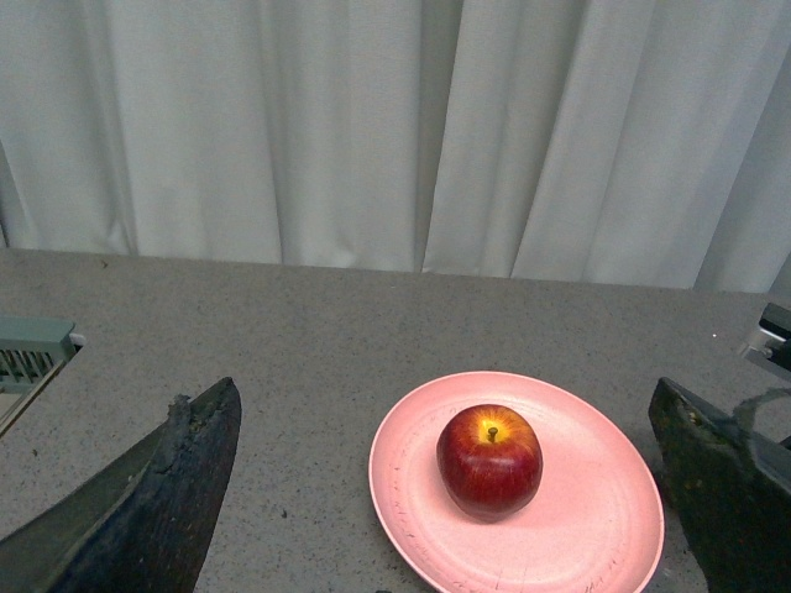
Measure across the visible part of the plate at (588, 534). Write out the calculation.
True size ≈ 22.5 cm
Opposite edges: (370, 482), (654, 482)
Apparent size = 654 − 370 = 284 px
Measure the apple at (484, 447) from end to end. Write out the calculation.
True size ≈ 7.9 cm
Opposite edges: (466, 409), (514, 512)
Apparent size = √((514 − 466)² + (512 − 409)²) = 114 px
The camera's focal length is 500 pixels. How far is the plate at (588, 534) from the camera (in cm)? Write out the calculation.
Distance = focal length × true size ÷ apparent size = 500 × 22.5 ÷ 284 = 39.6 cm
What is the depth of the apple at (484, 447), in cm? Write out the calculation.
Distance = focal length × true size ÷ apparent size = 500 × 7.9 ÷ 114 = 34.6 cm
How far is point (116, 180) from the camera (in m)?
0.667
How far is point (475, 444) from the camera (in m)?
0.353
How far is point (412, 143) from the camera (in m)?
0.612
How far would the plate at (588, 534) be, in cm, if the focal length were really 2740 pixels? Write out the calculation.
Distance = focal length × true size ÷ apparent size = 2740 × 22.5 ÷ 284 = 217.1 cm
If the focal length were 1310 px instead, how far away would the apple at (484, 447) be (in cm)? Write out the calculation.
Distance = focal length × true size ÷ apparent size = 1310 × 7.9 ÷ 114 = 90.8 cm
